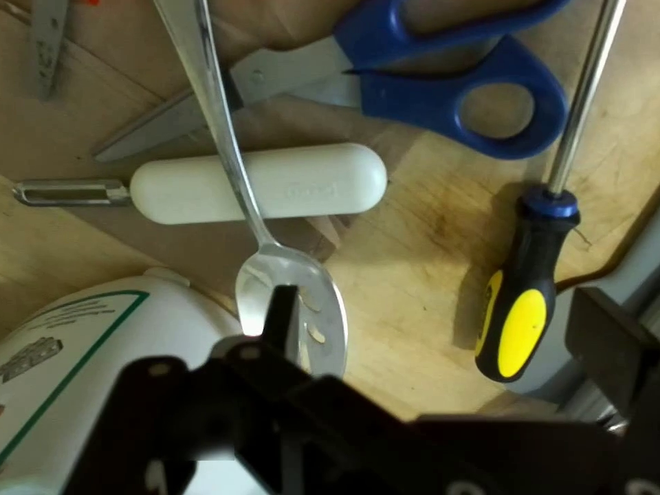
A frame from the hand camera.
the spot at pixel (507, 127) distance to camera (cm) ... 18.9
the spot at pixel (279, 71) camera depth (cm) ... 18.7
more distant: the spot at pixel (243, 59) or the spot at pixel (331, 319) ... spot at pixel (331, 319)
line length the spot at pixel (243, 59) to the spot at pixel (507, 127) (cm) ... 10.1
